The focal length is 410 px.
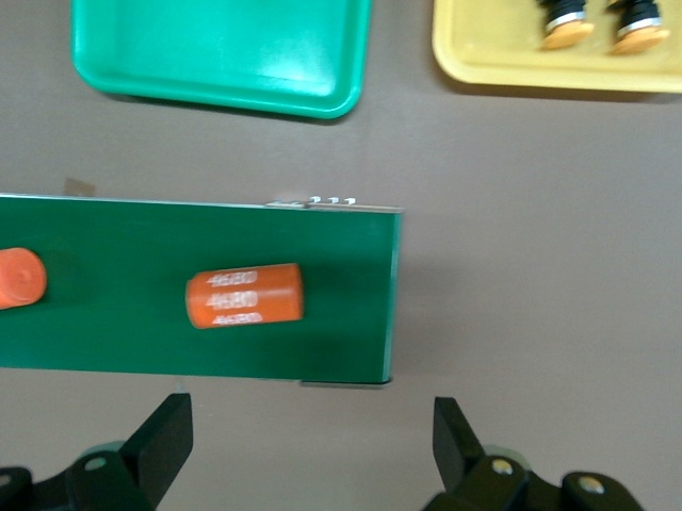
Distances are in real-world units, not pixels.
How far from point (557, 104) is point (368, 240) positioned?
229 mm

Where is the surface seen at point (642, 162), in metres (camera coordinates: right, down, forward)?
(0.291, -0.093, 0.398)

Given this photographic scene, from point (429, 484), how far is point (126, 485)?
1.452 ft

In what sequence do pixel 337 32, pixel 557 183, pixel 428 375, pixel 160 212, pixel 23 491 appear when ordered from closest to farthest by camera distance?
pixel 23 491 → pixel 160 212 → pixel 337 32 → pixel 557 183 → pixel 428 375

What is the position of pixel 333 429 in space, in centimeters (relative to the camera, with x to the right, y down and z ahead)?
(-1.2, 18.7, 44.6)

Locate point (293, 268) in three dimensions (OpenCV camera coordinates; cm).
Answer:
(-3.8, 0.9, 31.4)

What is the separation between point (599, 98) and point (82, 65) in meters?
0.472

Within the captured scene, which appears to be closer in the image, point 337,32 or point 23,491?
point 23,491

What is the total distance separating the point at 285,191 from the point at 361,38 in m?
0.152

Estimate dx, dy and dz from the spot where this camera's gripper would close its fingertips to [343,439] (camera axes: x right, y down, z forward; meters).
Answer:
(0.011, 0.139, 0.284)

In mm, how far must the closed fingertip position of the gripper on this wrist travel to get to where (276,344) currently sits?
197

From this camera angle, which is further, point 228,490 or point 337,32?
point 228,490

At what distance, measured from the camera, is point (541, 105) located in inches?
15.26

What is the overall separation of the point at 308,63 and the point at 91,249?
0.250 metres

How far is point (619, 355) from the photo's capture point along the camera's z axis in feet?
1.421

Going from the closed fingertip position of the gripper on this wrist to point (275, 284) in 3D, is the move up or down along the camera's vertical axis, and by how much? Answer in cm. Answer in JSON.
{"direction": "up", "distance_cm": 3.9}

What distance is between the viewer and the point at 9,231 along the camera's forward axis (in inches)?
13.23

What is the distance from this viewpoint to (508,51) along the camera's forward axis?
37.8 cm

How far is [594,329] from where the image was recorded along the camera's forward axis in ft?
1.404

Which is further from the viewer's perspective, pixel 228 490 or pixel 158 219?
pixel 228 490

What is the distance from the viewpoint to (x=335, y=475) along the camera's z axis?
0.456 metres

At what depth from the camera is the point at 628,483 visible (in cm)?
46.1

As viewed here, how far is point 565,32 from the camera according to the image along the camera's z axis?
1.154 ft

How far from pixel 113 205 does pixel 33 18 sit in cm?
20.1

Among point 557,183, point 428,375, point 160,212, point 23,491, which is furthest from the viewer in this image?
point 428,375

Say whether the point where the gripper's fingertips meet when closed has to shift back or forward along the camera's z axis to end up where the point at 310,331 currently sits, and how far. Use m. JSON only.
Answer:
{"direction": "forward", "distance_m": 0.190}

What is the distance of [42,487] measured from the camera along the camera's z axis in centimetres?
10.3
